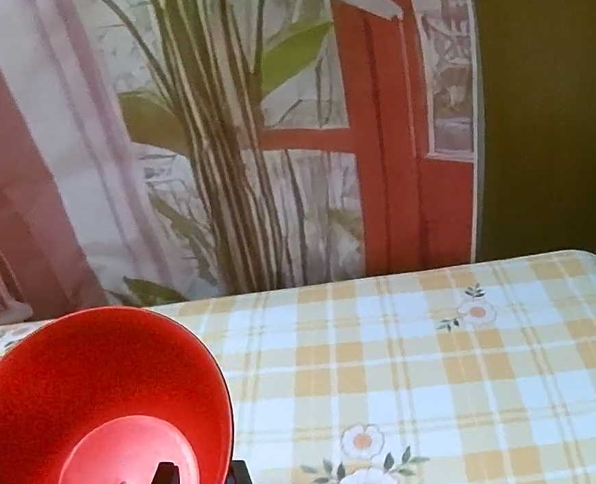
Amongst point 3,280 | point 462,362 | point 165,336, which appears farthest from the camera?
point 3,280

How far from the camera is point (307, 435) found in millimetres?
312

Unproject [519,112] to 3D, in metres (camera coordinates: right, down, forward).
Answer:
(0.200, -0.122, 0.421)

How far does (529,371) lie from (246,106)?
11.65 inches

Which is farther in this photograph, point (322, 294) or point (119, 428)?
point (322, 294)

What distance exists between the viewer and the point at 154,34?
38.4 centimetres

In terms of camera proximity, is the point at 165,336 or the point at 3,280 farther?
the point at 3,280

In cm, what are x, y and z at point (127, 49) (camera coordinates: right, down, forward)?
(-13.2, -16.6, 39.2)

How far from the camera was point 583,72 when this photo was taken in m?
0.422

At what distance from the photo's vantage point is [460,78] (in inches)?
15.52

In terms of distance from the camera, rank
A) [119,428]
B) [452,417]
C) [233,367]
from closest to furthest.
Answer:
[119,428]
[452,417]
[233,367]

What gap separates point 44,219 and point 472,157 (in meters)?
0.422

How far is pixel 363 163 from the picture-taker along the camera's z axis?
43.9cm

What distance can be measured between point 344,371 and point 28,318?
42.9cm

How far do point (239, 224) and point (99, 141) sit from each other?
15.2 cm

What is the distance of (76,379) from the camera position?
0.178 meters

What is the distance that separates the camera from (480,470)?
271 mm

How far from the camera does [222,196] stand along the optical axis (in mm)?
467

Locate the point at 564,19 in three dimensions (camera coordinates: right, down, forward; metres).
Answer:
(0.248, -0.213, 0.392)

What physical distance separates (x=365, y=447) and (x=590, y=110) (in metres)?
0.395

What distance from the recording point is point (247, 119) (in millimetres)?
424

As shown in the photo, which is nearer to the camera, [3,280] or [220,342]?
[220,342]

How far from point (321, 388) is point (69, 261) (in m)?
0.329
